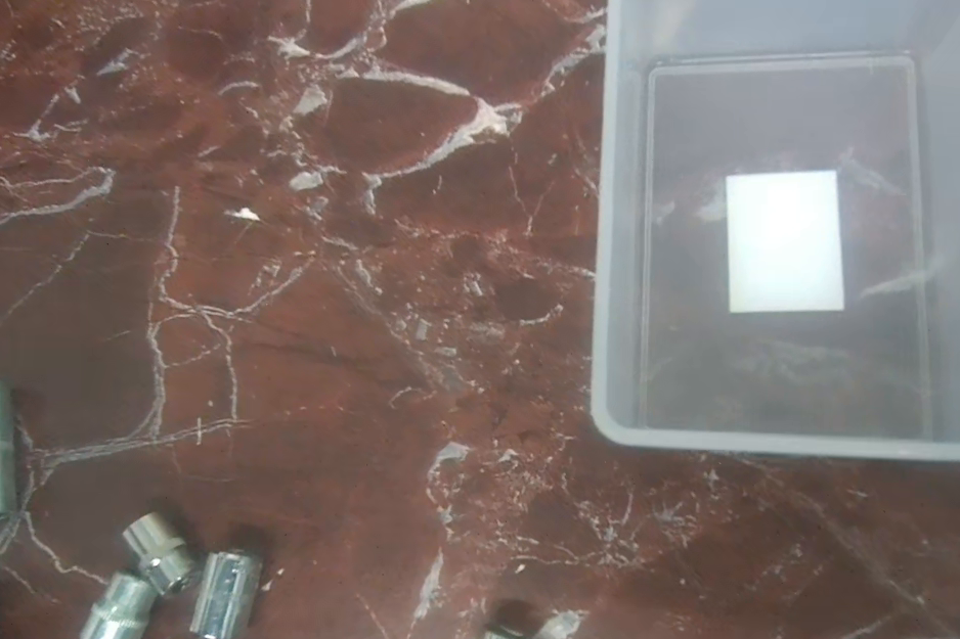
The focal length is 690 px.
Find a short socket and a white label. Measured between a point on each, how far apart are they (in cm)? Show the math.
Short socket: at (234, 568), depth: about 22.7 cm
White label: at (787, 262), depth: about 22.9 cm
Gap in the image plane: about 20.5 cm
Depth gap = 22.9 - 22.7 = 0.2 cm
Total distance = sqrt(gap in the image plane^2 + depth gap^2) = sqrt(20.5^2 + 0.2^2) = 20.5 cm
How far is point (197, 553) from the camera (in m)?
0.25
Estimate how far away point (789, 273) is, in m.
0.23
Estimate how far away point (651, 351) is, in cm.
23.1
